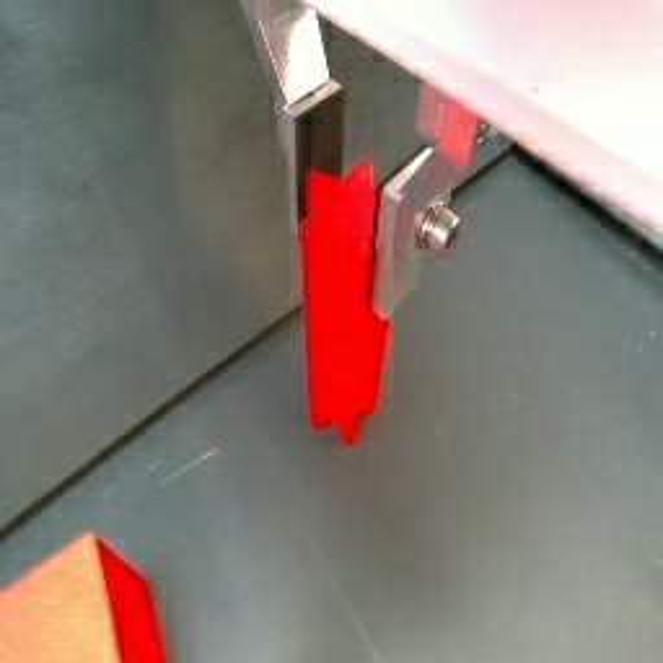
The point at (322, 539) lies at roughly 7.1 inches from the camera.
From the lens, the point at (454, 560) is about 6.9 inches away.
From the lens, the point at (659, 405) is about 8.3 inches away.
